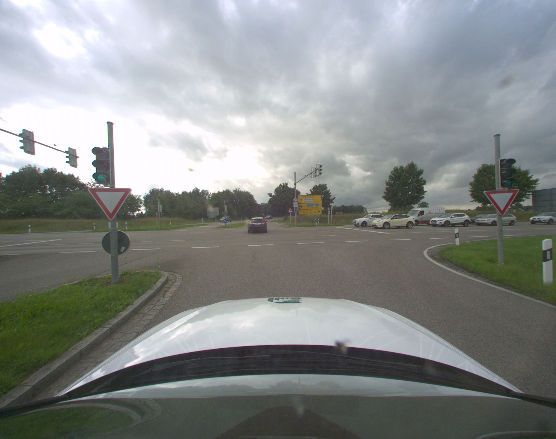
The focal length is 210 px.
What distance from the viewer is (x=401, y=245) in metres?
10.9

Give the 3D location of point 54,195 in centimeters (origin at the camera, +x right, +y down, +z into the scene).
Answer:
(-5105, -509, 4669)

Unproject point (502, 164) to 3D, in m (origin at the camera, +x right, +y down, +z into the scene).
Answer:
(43.06, -10.33, 40.58)

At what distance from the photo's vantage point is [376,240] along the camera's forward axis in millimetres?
12726

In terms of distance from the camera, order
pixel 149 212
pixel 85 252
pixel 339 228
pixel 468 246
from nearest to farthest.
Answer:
pixel 149 212 < pixel 468 246 < pixel 85 252 < pixel 339 228

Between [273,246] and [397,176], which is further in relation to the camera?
[397,176]

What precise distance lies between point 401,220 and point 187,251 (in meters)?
21.6

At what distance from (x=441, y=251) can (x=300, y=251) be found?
6.04 meters

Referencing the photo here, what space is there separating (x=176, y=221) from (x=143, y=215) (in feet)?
2.47

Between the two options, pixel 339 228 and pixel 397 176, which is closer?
pixel 339 228

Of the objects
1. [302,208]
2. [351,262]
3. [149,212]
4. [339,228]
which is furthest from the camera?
[302,208]

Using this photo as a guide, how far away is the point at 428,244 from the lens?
35.8ft

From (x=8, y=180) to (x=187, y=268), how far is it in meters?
67.2

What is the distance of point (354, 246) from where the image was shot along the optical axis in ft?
34.1

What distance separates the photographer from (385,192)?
4091cm

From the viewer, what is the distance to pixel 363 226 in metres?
26.1

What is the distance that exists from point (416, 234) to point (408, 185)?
95.1ft

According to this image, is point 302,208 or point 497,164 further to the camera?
point 497,164

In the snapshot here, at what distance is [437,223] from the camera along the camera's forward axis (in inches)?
960

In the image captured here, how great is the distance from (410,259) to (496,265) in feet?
7.13

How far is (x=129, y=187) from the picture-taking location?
5.23 meters

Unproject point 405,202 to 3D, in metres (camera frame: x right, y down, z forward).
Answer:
(22.94, -2.87, 38.59)

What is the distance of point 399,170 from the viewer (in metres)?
41.0
